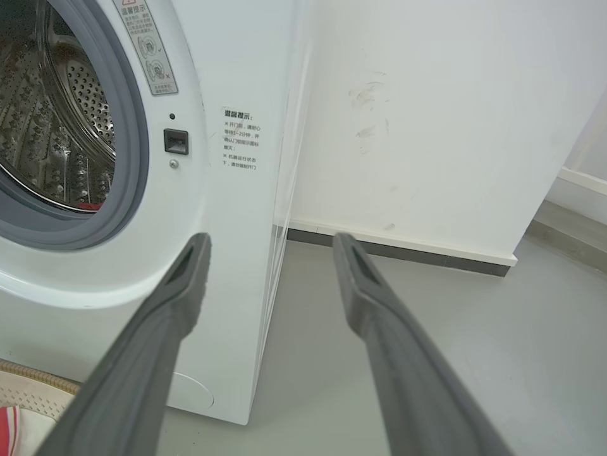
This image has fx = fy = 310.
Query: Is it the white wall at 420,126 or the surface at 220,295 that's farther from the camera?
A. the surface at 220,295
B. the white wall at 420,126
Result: B
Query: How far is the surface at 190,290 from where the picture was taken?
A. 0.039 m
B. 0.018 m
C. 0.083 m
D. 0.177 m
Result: C
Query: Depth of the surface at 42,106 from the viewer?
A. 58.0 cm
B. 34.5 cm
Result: A
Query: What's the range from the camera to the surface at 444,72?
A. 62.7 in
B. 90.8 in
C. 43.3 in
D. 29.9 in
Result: D
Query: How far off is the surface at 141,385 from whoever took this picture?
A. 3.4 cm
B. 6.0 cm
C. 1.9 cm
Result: B
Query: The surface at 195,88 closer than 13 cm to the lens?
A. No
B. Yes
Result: A
